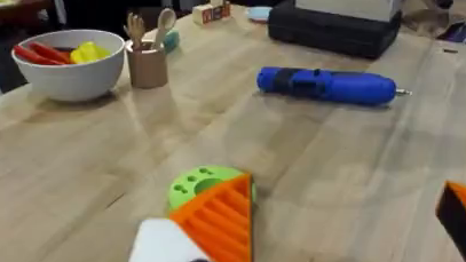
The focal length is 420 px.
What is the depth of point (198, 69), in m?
0.728
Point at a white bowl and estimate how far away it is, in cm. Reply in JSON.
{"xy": [77, 82], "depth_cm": 56.4}
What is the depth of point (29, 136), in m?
0.534
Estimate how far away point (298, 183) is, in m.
0.468
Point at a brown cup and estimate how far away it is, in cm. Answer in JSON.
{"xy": [145, 61], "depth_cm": 63.1}
